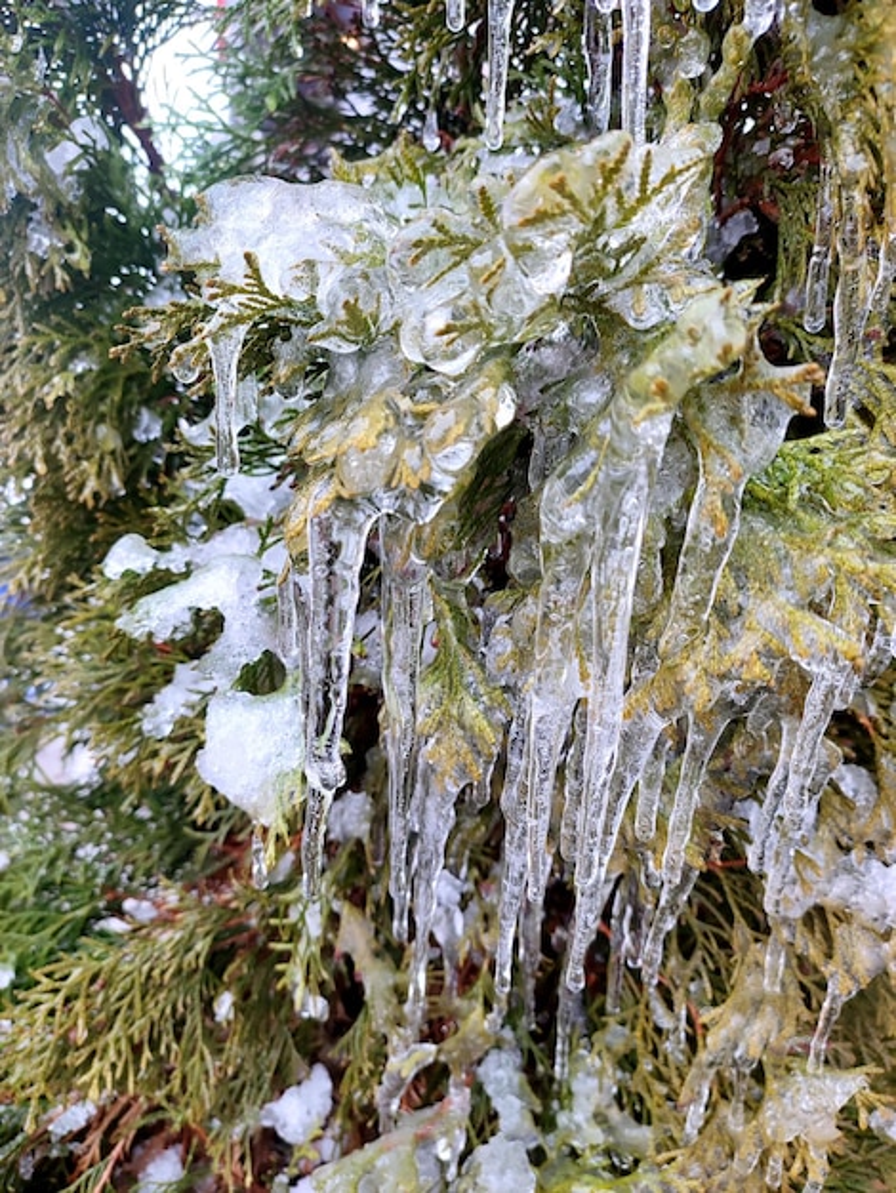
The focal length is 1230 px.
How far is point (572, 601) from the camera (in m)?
0.435
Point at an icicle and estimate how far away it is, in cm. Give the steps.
Location: (622, 545)
Edge pixels: (576, 883), (696, 300)
Size in pixels = √((696 − 576)² + (883 − 300)²) = 595 px
True size ≈ 19.0 cm
Distance from the camera = focal length × true size / size in pixels = 1230 × 19.0 / 595 = 39.3 cm
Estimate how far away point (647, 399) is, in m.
0.371
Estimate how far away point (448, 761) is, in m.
0.494
